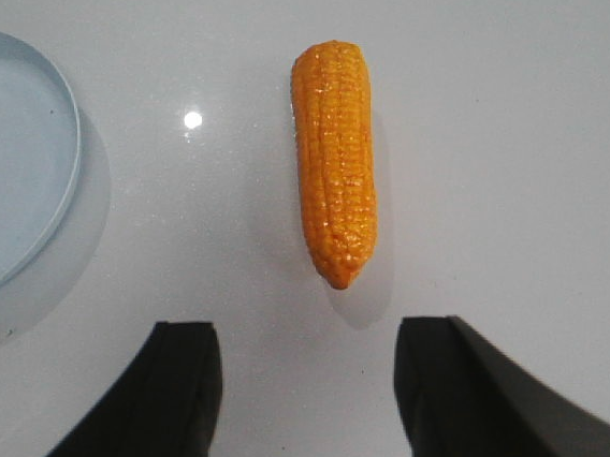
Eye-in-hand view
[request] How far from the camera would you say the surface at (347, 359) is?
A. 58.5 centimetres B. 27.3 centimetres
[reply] B
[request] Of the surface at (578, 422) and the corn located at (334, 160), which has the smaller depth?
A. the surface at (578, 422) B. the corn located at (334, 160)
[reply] A
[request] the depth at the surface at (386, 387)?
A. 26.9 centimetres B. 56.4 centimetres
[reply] A
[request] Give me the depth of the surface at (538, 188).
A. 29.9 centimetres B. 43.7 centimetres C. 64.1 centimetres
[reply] A
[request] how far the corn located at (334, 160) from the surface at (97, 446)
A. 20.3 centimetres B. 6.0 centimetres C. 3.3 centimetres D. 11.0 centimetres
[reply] A
